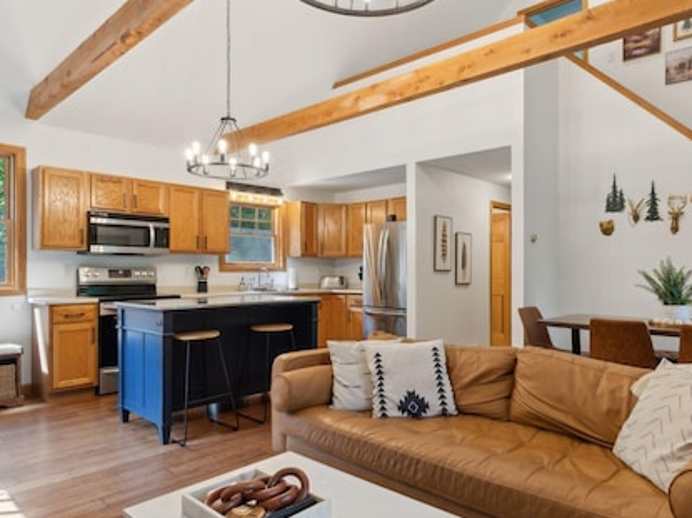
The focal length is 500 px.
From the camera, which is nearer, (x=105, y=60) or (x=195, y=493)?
(x=195, y=493)

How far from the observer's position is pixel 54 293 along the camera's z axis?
5347 millimetres

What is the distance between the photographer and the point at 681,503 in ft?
4.39

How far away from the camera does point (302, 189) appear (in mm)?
7386

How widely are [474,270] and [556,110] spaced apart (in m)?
2.01

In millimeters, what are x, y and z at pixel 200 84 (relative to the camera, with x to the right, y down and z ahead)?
(-1517, -1859, 5615)

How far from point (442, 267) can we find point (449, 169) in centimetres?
112

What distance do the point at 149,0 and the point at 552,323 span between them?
362cm

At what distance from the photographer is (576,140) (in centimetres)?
519

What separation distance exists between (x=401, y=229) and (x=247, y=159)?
2.37 m

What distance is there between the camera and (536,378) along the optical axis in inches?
93.2

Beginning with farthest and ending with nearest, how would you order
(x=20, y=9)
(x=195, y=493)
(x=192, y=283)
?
(x=192, y=283) → (x=20, y=9) → (x=195, y=493)

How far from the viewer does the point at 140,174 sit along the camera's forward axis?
19.6 feet

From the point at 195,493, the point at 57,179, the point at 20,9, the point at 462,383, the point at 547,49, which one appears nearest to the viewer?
the point at 195,493

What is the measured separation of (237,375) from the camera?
14.2 ft

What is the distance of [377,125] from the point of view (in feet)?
19.5

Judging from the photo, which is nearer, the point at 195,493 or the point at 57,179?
the point at 195,493

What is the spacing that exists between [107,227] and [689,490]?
536 cm

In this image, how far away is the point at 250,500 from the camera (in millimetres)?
1492

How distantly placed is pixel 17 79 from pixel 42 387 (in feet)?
9.28

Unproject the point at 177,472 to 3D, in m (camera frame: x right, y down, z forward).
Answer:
(-1.00, 1.29, 3.06)

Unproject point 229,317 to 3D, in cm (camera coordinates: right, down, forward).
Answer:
(-92, 48, 414)

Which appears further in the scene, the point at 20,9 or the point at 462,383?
the point at 20,9
